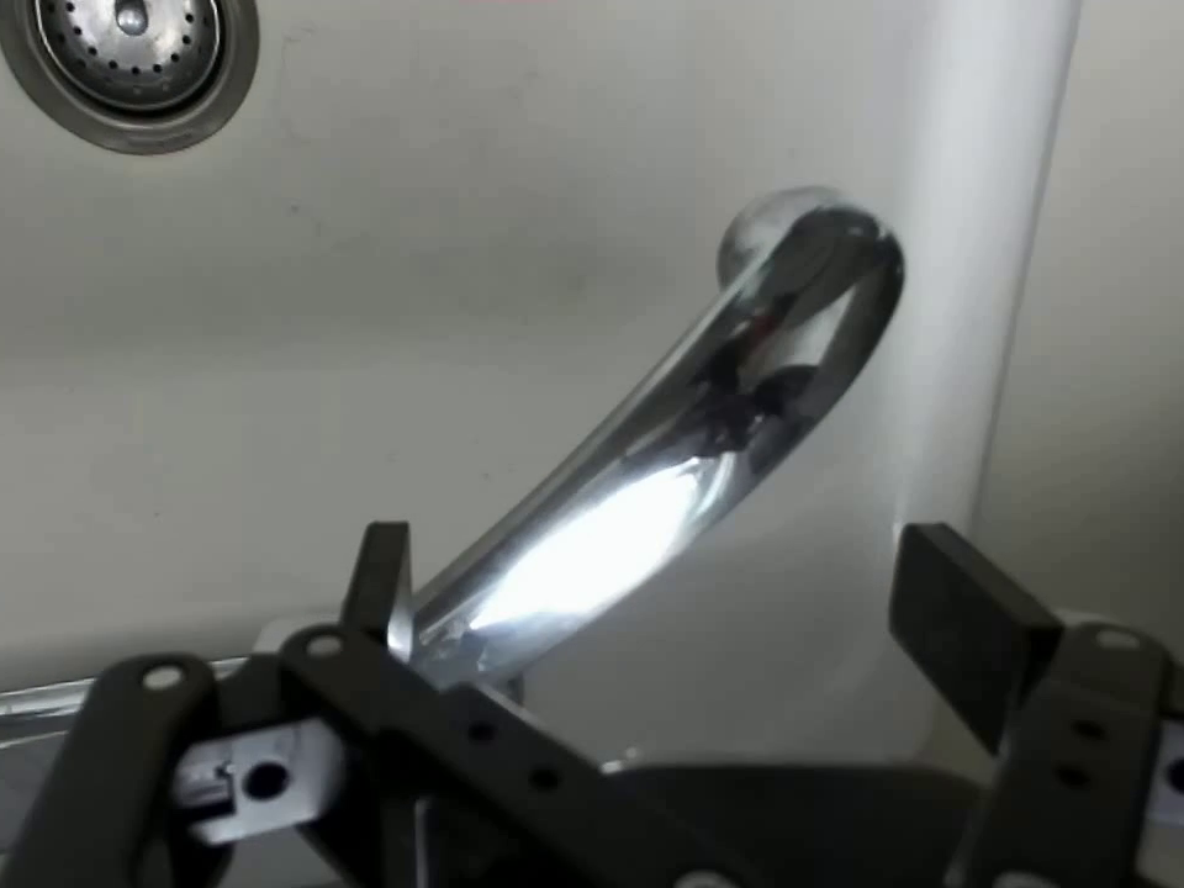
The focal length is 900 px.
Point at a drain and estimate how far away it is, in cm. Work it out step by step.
Location: (130, 65)
Edge pixels: (16, 77), (252, 77)
Span in the image = 252 - 16 = 236 px
True span ≈ 10.5 cm
Distance from the camera = focal length × true span / span in the image = 900 × 10.5 / 236 = 40.0 cm
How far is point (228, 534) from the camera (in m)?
0.43
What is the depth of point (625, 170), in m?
0.48
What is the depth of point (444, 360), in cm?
49.3
